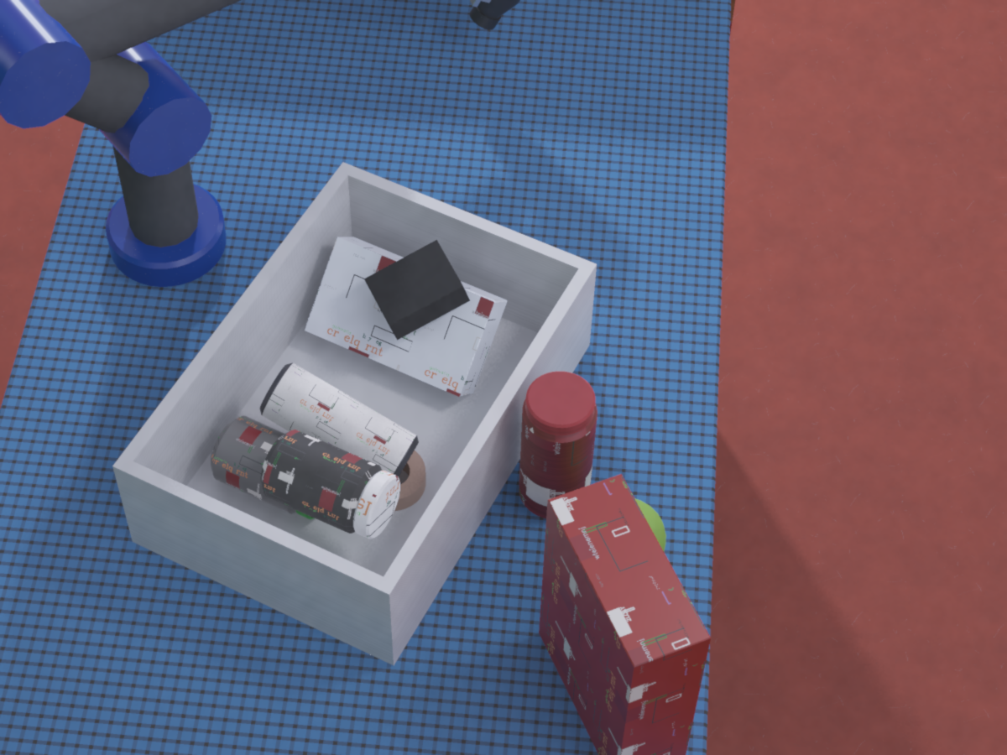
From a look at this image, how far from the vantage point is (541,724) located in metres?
1.61

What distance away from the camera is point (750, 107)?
3.12 meters

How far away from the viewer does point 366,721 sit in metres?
1.61

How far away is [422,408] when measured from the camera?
1794 mm

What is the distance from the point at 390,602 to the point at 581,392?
239 millimetres

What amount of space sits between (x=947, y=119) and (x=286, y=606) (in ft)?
5.92

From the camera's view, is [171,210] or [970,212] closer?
[171,210]

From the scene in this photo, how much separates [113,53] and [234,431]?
33.9 centimetres

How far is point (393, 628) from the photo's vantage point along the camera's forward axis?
1.60 meters

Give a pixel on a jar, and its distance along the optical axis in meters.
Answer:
(330,484), 1.605 meters

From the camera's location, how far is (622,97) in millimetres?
2033

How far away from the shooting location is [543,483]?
66.14 inches

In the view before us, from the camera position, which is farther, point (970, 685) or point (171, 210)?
point (970, 685)

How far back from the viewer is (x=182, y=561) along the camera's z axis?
1.69 metres

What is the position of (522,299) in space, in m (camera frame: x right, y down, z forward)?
(0.018, -0.072, 1.820)

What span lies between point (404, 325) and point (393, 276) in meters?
0.05

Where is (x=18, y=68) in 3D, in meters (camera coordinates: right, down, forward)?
(-0.386, -0.246, 1.557)

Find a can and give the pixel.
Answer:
(336, 419)

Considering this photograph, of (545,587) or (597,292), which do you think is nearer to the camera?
(545,587)
